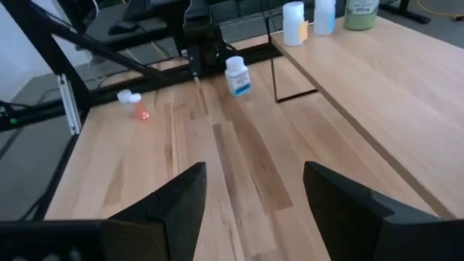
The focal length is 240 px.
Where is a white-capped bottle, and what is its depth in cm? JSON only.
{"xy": [326, 25], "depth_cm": 38.6}
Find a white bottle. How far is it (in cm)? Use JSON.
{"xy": [237, 76], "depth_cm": 53.0}
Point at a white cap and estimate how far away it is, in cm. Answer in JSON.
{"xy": [234, 62], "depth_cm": 52.2}
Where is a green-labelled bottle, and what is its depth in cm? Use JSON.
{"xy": [355, 11], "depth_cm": 37.4}
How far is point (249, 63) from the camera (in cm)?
67.1
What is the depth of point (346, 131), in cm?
42.4
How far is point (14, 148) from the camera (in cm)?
56.2
